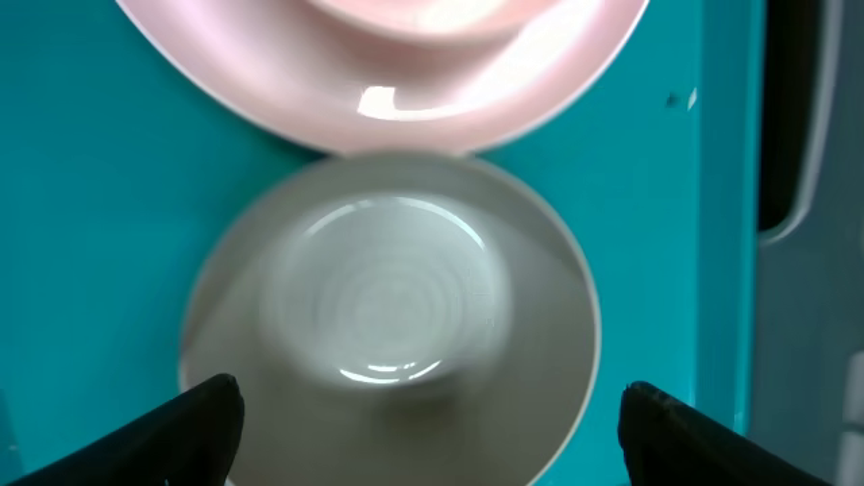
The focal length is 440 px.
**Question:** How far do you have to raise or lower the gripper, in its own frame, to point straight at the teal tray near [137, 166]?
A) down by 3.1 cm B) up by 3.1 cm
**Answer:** B

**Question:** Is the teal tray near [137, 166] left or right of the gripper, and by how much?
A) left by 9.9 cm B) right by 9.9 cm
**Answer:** A

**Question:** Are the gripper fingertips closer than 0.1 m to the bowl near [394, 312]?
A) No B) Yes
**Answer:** B

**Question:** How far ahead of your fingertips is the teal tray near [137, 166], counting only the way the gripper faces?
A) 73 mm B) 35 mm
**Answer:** A

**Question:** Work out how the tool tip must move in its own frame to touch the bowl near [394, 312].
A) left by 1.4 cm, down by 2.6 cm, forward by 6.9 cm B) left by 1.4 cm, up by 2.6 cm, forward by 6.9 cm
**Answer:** A

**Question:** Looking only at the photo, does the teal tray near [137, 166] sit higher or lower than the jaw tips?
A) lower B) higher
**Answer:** B

